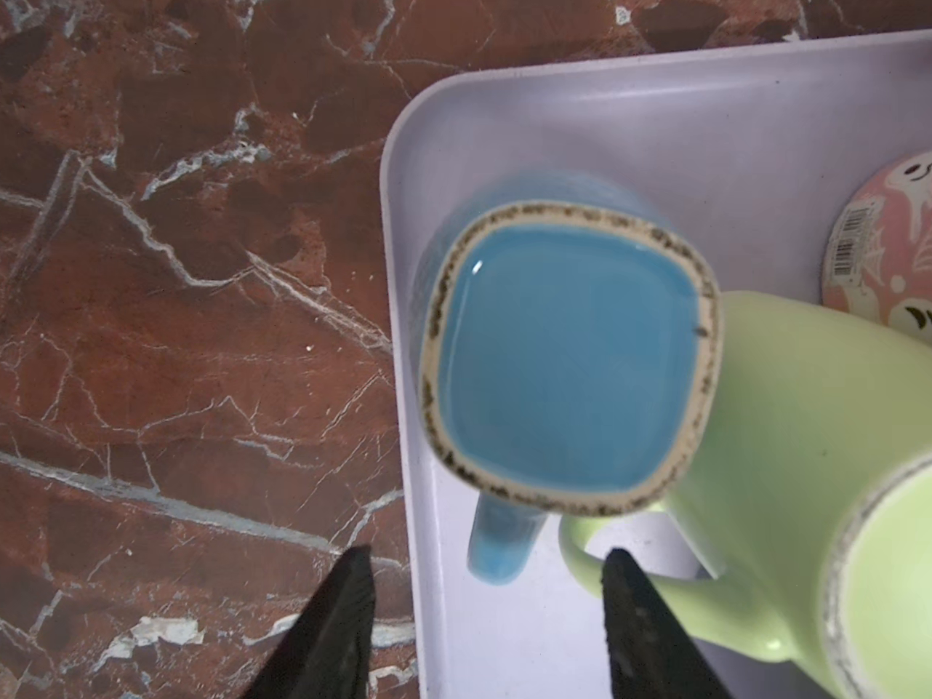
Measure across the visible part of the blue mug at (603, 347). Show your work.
Real span ≈ 5.3 cm
Edges: (418, 408), (719, 310)
Span in pixels = √((719 − 418)² + (408 − 310)²) = 317 px
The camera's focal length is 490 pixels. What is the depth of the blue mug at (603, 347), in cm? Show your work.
Distance = focal length × real span / span in pixels = 490 × 5.3 / 317 = 8.2 cm
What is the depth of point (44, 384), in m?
0.206
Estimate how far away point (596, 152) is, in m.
0.180
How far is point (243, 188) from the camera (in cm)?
19.3
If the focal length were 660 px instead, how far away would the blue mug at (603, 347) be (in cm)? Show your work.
Distance = focal length × real span / span in pixels = 660 × 5.3 / 317 = 11.0 cm
